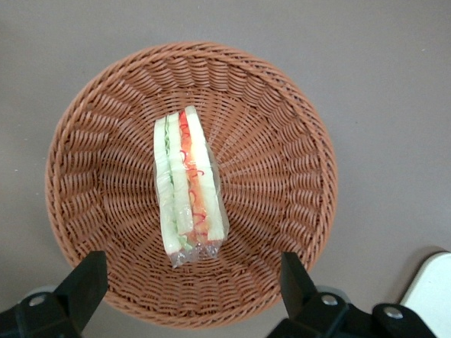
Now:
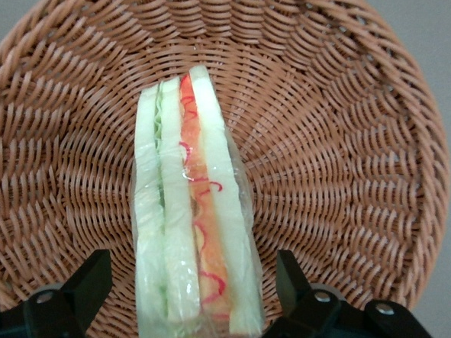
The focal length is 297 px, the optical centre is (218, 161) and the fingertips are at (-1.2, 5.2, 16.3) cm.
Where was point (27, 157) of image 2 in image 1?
[83, 163]
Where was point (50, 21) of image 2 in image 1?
[106, 84]
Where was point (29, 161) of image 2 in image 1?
[84, 165]
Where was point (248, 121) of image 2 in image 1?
[221, 138]
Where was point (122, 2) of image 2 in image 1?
[145, 71]
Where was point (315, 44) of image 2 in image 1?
[258, 93]
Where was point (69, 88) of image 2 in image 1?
[109, 119]
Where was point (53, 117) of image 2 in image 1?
[99, 137]
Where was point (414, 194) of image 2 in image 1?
[319, 180]
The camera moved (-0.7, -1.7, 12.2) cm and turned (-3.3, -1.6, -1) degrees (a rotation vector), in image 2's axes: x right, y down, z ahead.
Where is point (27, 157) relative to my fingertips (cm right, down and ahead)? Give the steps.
Same point in image 1: (83, 163)
Lens distortion: small
Without the rotation = (83, 163) rotated by (3.3, 1.6, 1) degrees = (93, 144)
Shift in x = 93 − 27 = 66 px
Pixels from centre = 93 − 218 = -125 px
Depth = (focal length × move right − pixels from centre × move ahead) ÷ shift = (297 × (-0.7) − (-125) × 12.2) ÷ 66 = (-207.9 − (-1525)) ÷ 66 = 1317.1 ÷ 66 = 20.0 cm
Right of the camera ≈ -13.0 cm
Down from the camera ≈ -0.3 cm
Offset = (right, down, depth) − fingertips = (-13.0, -0.3, 20.0) − (-1.2, 5.2, 16.3) = (-11.8, -5.5, 3.7) cm
Between the fingers? no
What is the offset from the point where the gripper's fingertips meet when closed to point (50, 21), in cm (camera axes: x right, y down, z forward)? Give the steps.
Same point in image 1: (106, 84)
Lens distortion: small
Without the rotation = (106, 84) rotated by (3.3, 1.6, 1) degrees = (115, 64)
Shift in x = 115 − 50 = 65 px
Pixels from centre = 115 − 218 = -103 px
Depth = (focal length × move right − pixels from centre × move ahead) ÷ shift = (297 × (-0.7) − (-103) × 12.2) ÷ 65 = (-207.9 − (-1256.6)) ÷ 65 = 1048.7 ÷ 65 = 16.1 cm
Right of the camera = (x − centre x) × depth ÷ focal length = (50 − 218) × 16.1 ÷ 297 = -9.1 cm
Down from the camera = (y − centre y) × depth ÷ focal length = (21 − 161) × 16.1 ÷ 297 = -7.6 cm
Offset = (right, down, depth) − fingertips = (-9.1, -7.6, 16.1) − (-1.2, 5.2, 16.3) = (-7.9, -12.8, -0.2) cm
Between the fingers? no
